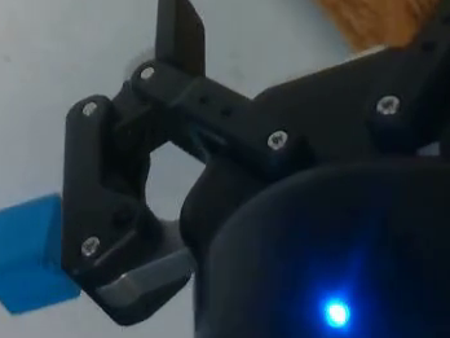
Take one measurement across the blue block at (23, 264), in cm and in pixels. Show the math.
Actual span ≈ 6.6 cm
Opposite edges: (12, 207), (33, 308)
Span in the image = sqrt((33 - 12)^2 + (308 - 207)^2) = 103 px
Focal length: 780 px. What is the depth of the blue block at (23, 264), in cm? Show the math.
Depth = focal length * actual span / span in the image = 780 * 6.6 / 103 = 50.0 cm
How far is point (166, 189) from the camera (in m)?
0.522
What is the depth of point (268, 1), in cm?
43.7
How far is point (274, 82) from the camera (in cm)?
47.0
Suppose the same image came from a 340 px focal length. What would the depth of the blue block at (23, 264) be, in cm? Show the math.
Depth = focal length * actual span / span in the image = 340 * 6.6 / 103 = 21.8 cm
